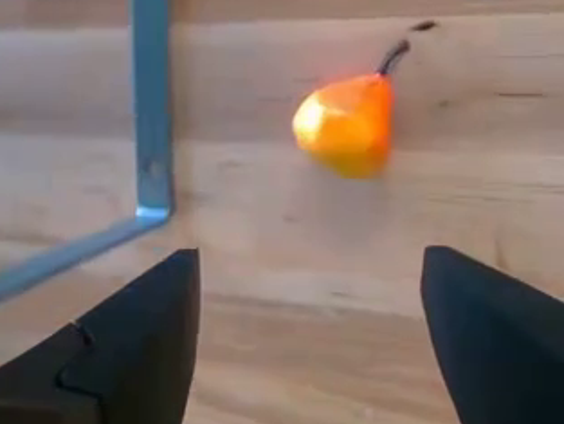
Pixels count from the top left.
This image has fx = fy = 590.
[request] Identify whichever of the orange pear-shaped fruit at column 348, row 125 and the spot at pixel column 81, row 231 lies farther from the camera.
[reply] spot at pixel column 81, row 231
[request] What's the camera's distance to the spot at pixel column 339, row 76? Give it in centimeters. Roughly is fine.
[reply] 19
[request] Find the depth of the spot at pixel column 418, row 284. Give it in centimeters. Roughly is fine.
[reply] 20
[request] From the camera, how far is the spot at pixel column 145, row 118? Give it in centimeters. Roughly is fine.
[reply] 22
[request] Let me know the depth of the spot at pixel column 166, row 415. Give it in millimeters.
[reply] 83
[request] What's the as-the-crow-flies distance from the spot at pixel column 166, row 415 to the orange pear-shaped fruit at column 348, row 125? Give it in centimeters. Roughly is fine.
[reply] 11
